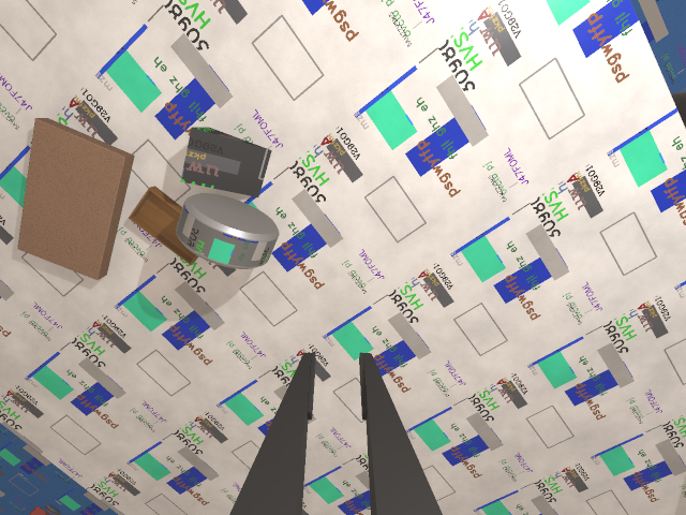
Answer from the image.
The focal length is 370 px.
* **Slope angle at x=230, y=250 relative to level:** 21 degrees
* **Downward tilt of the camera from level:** 70 degrees
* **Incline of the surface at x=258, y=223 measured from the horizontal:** 90 degrees
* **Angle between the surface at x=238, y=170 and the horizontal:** 32 degrees
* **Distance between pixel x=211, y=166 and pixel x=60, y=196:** 15.9 cm
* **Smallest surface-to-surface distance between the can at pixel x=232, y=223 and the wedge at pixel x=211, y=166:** 0.6 cm
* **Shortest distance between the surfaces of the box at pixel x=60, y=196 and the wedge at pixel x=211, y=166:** 6.2 cm
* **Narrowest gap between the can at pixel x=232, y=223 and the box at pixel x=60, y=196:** 7.7 cm
